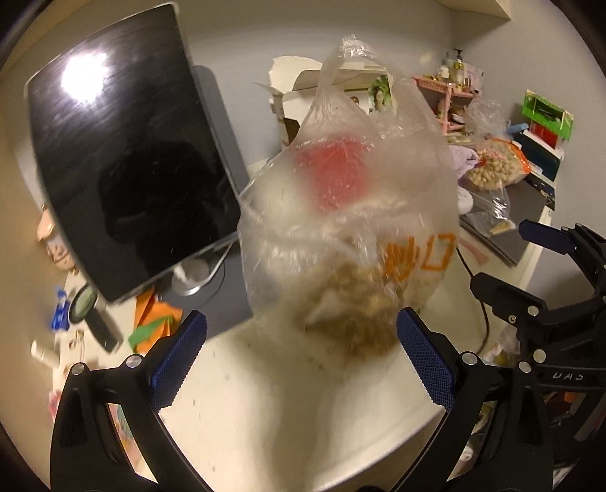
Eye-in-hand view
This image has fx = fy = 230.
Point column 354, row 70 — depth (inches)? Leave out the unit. 9.8
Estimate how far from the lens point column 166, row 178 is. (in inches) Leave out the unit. 8.3
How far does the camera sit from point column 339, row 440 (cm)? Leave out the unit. 15.9
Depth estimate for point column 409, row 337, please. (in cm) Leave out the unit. 9.5
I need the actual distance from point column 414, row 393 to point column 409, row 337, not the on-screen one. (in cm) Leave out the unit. 15.0
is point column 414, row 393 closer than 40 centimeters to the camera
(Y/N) Y.
